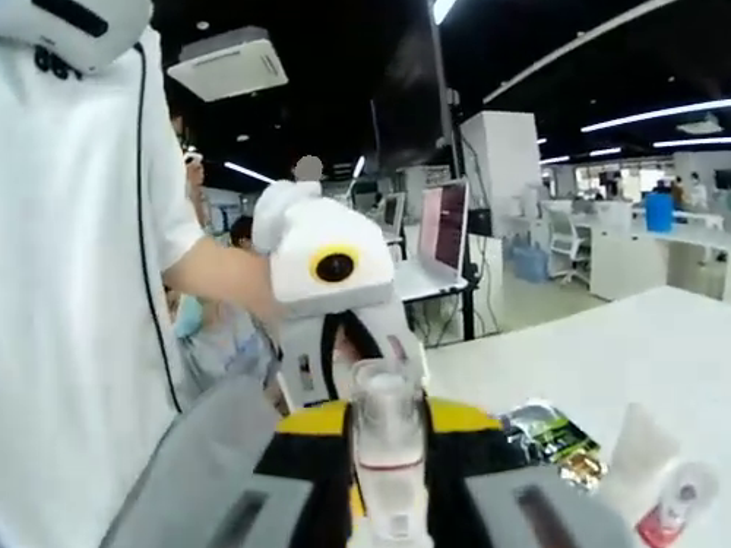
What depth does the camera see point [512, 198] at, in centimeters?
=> ~406.6 centimeters
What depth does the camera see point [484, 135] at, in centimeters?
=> ~401.8 centimeters
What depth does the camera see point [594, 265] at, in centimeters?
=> ~240.1 centimeters
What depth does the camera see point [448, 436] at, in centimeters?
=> ~8.6 centimeters
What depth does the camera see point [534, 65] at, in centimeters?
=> ~249.6 centimeters
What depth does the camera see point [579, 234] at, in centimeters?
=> ~269.3 centimeters
